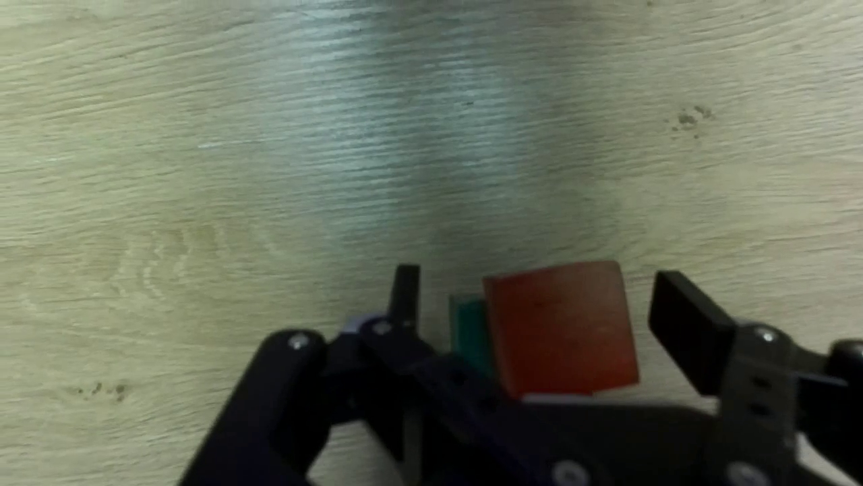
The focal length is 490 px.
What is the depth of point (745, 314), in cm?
24.4
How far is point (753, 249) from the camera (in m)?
0.247
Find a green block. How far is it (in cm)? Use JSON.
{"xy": [473, 331], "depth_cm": 19.6}
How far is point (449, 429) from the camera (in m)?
0.086
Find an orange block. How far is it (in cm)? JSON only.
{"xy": [559, 327], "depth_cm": 18.3}
